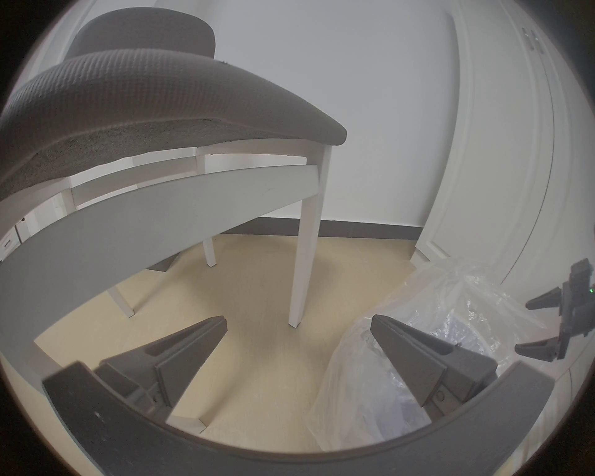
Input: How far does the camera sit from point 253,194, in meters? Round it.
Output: 0.12 m
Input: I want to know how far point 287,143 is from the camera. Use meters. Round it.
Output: 0.20 m
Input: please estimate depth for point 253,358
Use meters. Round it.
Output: 0.31 m
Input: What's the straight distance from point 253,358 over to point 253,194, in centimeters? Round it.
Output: 37 cm
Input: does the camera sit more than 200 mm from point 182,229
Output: no
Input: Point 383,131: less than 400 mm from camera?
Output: no
